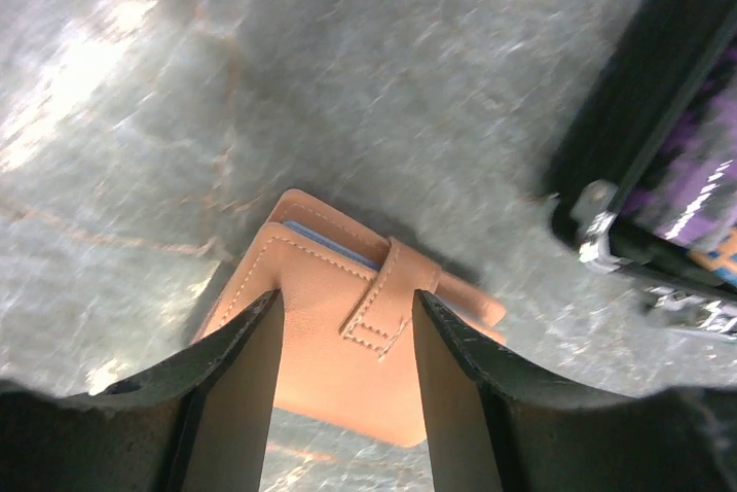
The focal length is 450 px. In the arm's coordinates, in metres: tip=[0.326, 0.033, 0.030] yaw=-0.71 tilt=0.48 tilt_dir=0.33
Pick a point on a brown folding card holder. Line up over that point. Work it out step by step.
Brown folding card holder: pixel (346, 384)
Spot straight below the gripper: (344, 296)
Error right in the picture ≈ 0.001 m
Error up in the picture ≈ -0.039 m
Picture right, in the arm's axes = (cos(yaw), sin(yaw)) = (cos(-0.71), sin(-0.71)) = (0.758, -0.652)
Picture up, in the arm's axes = (-sin(yaw), cos(yaw)) = (0.652, 0.758)
Move = error right * picture right + error up * picture up = 0.001 * (0.758, -0.652) + (-0.039) * (0.652, 0.758) = (-0.025, -0.030) m
New position = tip + move = (0.326, 0.033) + (-0.025, -0.030) = (0.301, 0.003) m
Length of the move = sqrt((-0.025)^2 + (-0.030)^2) = 0.039 m
Lined up before the move (within 0.02 m)? 0.039 >= 0.02, so no
